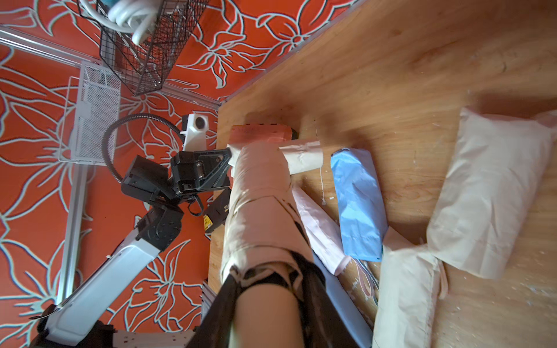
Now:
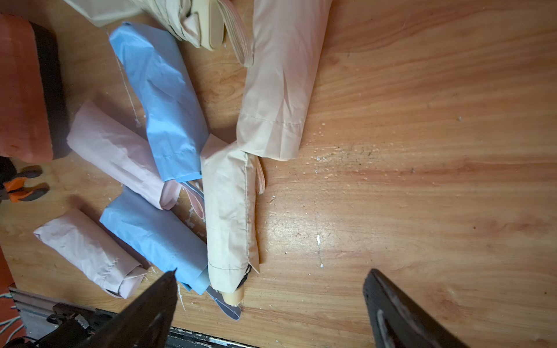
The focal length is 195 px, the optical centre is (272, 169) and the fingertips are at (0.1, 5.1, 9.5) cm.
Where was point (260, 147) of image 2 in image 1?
[457, 259]
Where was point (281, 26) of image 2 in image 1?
[491, 166]
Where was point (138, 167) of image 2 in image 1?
[325, 236]
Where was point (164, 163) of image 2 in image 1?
[351, 242]
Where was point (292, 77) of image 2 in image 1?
[502, 206]
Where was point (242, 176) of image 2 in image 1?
[428, 277]
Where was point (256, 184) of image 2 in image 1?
[439, 289]
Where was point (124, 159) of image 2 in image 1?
[316, 228]
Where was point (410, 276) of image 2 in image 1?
out of view
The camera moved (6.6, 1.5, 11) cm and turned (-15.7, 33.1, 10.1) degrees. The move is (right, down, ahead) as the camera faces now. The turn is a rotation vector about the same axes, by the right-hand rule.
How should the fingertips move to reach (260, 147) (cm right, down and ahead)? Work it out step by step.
In image 1: (457, 259)
Lens distortion: small
Corrected for the turn = (457, 259) rotated by (15.7, -33.1, -10.1) degrees = (308, 170)
Shift in x = 308 - 260 = 48 px
Pixels from centre = 308 - 272 = 36 px
Depth = (focal length × move right - pixels from centre × move ahead) / shift = (195 × 6.6 - 36 × 11) / 48 = (1287 - 396) / 48 = 891 / 48 = 18.6 cm
Right of the camera = (x - centre x) × depth / focal length = (260 - 272) × 18.6 / 195 = -1.1 cm
Down from the camera = (y - centre y) × depth / focal length = (147 - 169) × 18.6 / 195 = -2.1 cm
Offset = (right, down, depth) - fingertips = (-1.1, -2.1, 18.6) - (0.1, 5.1, 9.5) = (-1.2, -7.2, 9.1) cm
Between the fingers? no
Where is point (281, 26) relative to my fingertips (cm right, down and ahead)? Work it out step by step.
In image 1: (491, 166)
Lens distortion: small, but non-square pixels can throw off triangulation
Estimated depth ≈ 16.8 cm
Right of the camera ≈ 0.8 cm
Down from the camera ≈ -11.5 cm
Offset = (right, down, depth) - fingertips = (0.8, -11.5, 16.8) - (0.1, 5.1, 9.5) = (0.7, -16.6, 7.3) cm
Between the fingers? no
